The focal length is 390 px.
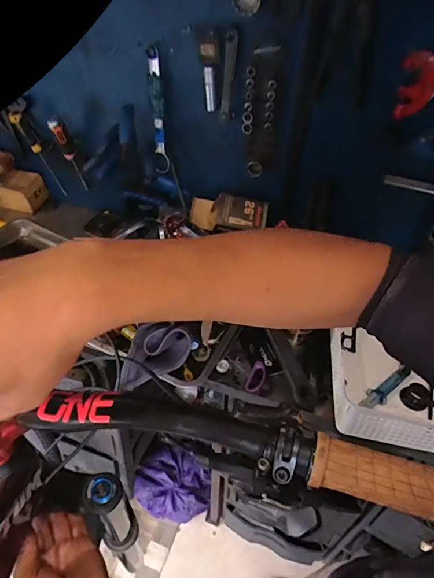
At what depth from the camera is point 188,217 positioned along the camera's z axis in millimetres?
909

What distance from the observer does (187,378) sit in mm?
626

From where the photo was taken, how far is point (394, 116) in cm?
68.8

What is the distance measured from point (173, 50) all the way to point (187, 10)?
0.242ft

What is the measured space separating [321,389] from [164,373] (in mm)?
301

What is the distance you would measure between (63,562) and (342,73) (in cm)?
79.9

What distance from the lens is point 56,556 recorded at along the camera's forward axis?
40.6 centimetres

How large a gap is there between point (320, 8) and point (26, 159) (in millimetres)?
820

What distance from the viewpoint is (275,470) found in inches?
10.48

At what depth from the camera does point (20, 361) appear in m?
0.20

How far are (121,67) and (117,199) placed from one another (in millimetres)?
327

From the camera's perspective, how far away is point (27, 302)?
7.98 inches

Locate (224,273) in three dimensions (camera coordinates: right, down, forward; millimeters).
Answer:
(5, -10, 244)

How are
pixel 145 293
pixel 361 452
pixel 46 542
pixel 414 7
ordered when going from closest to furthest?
1. pixel 145 293
2. pixel 361 452
3. pixel 46 542
4. pixel 414 7

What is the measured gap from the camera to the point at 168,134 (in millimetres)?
859

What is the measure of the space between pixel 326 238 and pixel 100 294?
170 millimetres

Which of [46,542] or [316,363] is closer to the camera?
[46,542]

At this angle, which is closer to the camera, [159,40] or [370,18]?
[370,18]

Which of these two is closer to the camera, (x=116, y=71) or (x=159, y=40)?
(x=159, y=40)

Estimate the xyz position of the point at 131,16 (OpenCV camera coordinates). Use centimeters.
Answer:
(-16.2, -51.6, 73.1)

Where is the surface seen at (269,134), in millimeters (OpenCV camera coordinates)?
(106, -309, 770)

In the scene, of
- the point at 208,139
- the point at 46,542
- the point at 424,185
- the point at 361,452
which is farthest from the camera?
the point at 208,139

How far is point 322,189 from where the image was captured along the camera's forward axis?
822mm
